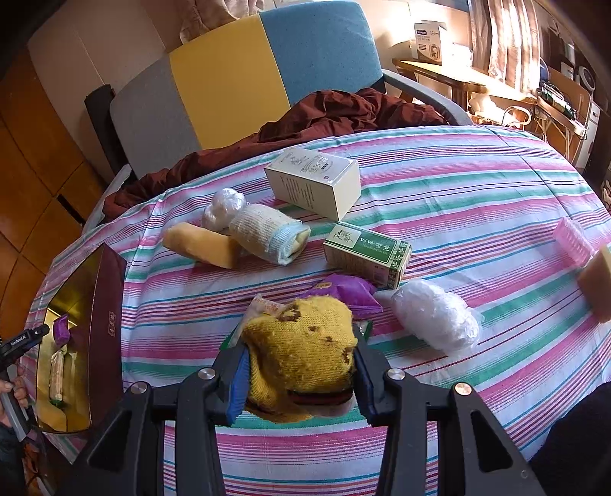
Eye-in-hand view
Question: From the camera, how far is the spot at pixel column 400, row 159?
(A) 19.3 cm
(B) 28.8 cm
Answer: (B) 28.8 cm

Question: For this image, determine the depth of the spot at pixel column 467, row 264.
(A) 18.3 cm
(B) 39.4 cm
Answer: (A) 18.3 cm

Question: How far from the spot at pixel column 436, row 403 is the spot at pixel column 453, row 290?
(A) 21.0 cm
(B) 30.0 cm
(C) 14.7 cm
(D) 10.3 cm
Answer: (C) 14.7 cm

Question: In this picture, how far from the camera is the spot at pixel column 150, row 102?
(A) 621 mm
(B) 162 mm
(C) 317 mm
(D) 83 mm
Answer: (A) 621 mm

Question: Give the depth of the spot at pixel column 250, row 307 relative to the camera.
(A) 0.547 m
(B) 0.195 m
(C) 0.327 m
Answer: (B) 0.195 m

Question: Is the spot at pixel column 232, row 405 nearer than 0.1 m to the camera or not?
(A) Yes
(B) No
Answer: (A) Yes

